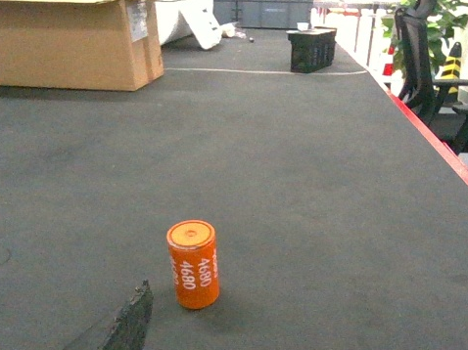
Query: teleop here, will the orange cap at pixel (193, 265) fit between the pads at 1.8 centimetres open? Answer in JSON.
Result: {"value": false}
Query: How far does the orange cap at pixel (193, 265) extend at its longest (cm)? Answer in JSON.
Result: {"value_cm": 9.2}
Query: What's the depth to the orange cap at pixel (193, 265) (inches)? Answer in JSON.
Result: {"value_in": 14.6}
